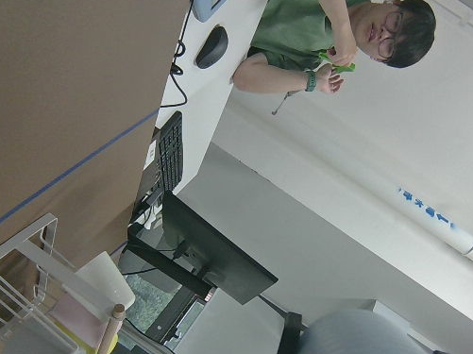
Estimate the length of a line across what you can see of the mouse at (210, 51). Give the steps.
True size ~ 10.3 cm
Edges: (201, 68), (225, 29)
Size in the image = sqrt((225 - 201)**2 + (68 - 29)**2) = 46 px
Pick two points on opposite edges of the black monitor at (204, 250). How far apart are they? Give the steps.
True size ~ 31.6 cm
Edges: (162, 216), (259, 294)
Size in the image = sqrt((259 - 162)**2 + (294 - 216)**2) = 124 px
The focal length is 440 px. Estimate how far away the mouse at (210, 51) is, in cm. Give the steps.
Distance from the camera = focal length * true size / size in the image = 440 * 10.3 / 46 = 98.5 cm
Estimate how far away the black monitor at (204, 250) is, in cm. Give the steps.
Distance from the camera = focal length * true size / size in the image = 440 * 31.6 / 124 = 112.1 cm
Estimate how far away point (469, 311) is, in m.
2.359
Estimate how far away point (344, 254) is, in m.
2.457
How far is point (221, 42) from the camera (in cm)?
102.9
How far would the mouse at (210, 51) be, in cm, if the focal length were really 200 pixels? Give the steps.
Distance from the camera = focal length * true size / size in the image = 200 * 10.3 / 46 = 44.8 cm
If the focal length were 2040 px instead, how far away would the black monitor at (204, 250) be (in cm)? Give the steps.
Distance from the camera = focal length * true size / size in the image = 2040 * 31.6 / 124 = 519.9 cm
